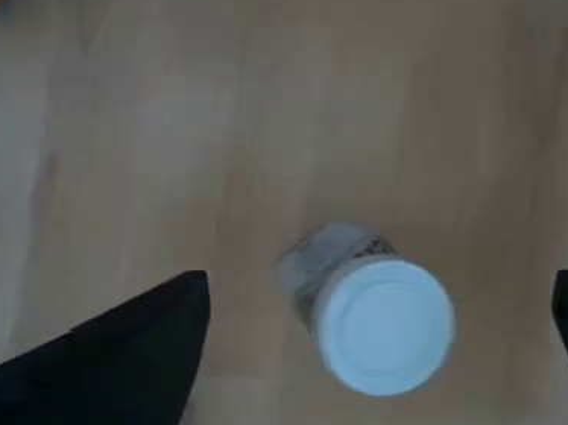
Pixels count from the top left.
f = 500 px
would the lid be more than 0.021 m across yep
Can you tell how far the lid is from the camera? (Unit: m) 0.16
